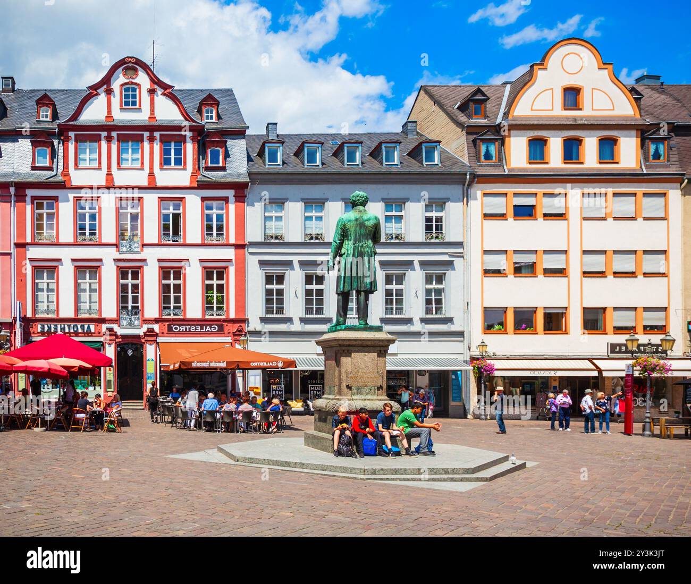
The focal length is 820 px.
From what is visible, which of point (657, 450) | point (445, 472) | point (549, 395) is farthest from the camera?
point (549, 395)

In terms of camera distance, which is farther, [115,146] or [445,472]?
[115,146]

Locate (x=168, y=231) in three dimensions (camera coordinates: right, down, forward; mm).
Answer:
(-7881, -2678, 36531)

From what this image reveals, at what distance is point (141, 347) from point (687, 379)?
23646 millimetres

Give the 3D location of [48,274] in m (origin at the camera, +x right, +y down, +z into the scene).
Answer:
(-13.11, -0.75, 36.12)

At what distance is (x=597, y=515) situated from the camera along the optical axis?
1077 centimetres

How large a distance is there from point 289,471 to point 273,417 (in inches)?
377

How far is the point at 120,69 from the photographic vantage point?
122 feet

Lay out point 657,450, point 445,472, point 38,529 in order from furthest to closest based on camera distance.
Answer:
point 657,450
point 445,472
point 38,529

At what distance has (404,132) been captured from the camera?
42281 mm

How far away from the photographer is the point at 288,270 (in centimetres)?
3666

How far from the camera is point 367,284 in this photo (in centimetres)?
1675

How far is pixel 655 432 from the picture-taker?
2727cm

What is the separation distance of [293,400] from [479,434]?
12.1 metres

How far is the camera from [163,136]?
36781 mm

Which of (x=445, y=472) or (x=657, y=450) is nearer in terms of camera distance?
(x=445, y=472)

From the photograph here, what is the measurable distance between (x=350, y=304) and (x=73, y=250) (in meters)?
12.5

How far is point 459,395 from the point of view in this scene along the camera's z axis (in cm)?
3625

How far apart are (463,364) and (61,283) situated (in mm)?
18018

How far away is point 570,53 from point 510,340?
1379 centimetres

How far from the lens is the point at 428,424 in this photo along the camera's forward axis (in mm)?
16484

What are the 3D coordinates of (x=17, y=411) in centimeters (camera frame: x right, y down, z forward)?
(-995, 361, 2484)
